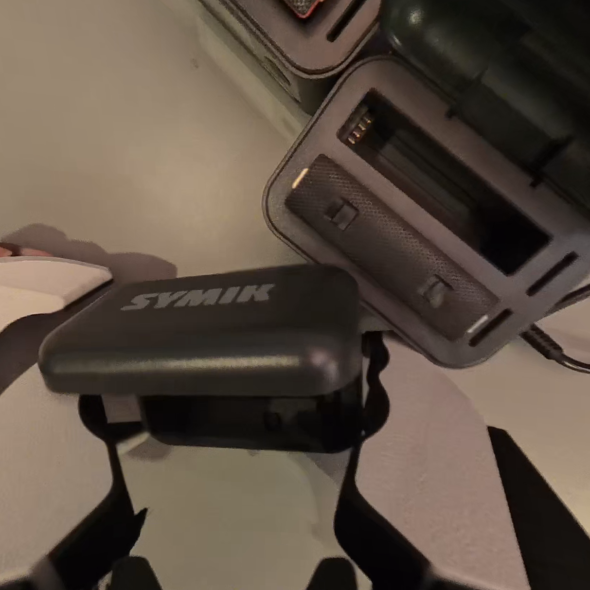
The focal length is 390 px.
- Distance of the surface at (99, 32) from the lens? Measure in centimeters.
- 15.5 centimeters
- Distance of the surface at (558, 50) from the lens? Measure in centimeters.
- 7.8 centimeters
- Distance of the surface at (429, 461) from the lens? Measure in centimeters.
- 7.8 centimeters
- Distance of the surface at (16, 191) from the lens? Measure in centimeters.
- 16.8 centimeters
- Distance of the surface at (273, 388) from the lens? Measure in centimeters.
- 7.4 centimeters
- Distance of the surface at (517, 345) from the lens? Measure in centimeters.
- 15.9 centimeters
